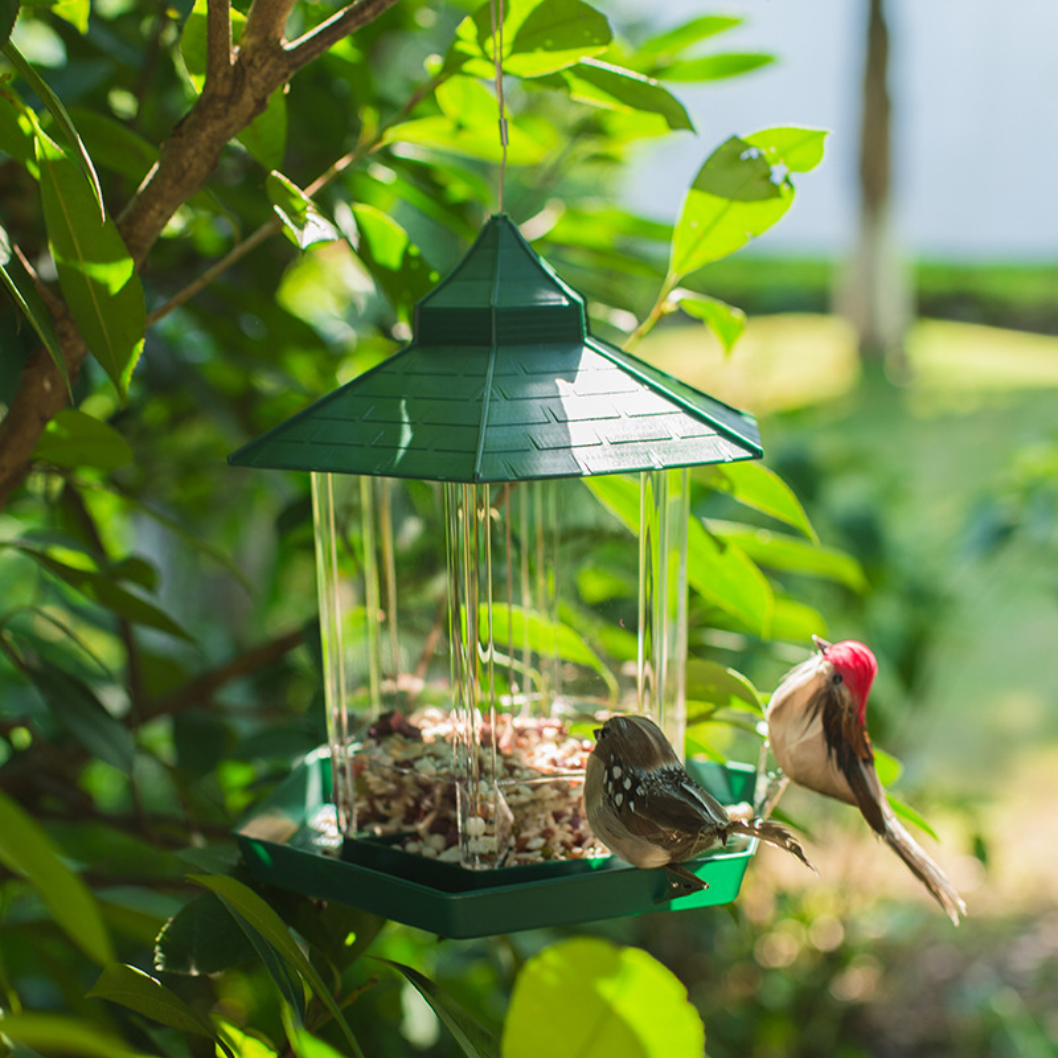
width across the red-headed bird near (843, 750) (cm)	3.2
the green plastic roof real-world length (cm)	17.6
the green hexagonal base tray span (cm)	17.4
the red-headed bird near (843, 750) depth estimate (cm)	60.3
